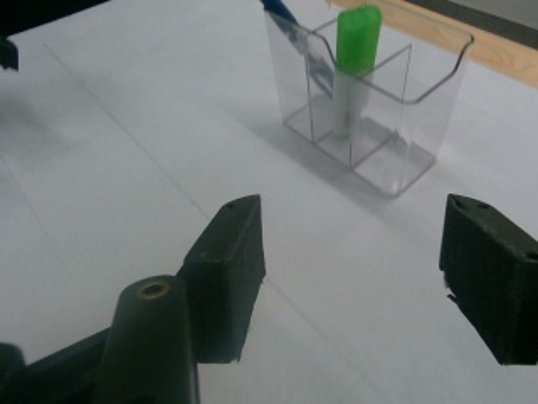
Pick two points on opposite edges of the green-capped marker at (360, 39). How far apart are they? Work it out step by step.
Real span ≈ 2.3 cm
Edges: (337, 39), (377, 39)
Apparent span = 377 - 337 = 40 px
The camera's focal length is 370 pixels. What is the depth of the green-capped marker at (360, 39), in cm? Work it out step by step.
Depth = focal length × real span / apparent span = 370 × 2.3 / 40 = 21.3 cm
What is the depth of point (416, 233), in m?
0.25
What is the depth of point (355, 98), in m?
0.23
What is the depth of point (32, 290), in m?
0.23
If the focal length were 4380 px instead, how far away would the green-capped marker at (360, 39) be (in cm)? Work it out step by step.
Depth = focal length × real span / apparent span = 4380 × 2.3 / 40 = 251.8 cm
